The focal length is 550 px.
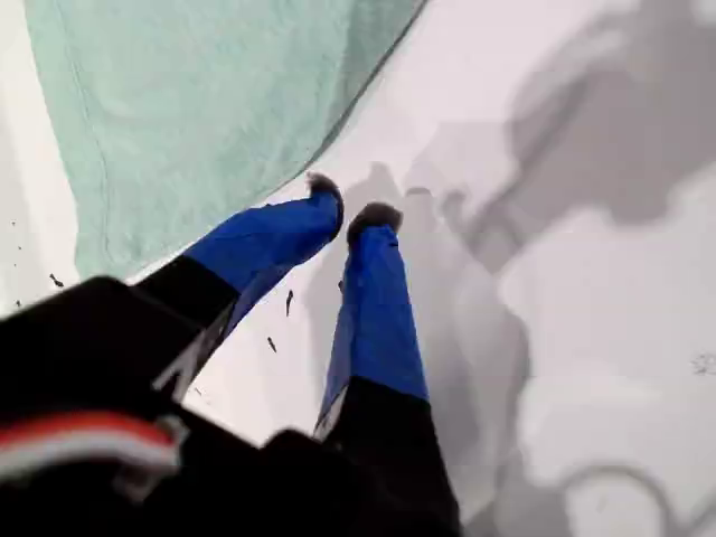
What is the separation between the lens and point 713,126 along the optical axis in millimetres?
134

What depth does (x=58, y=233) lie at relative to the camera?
0.30 m
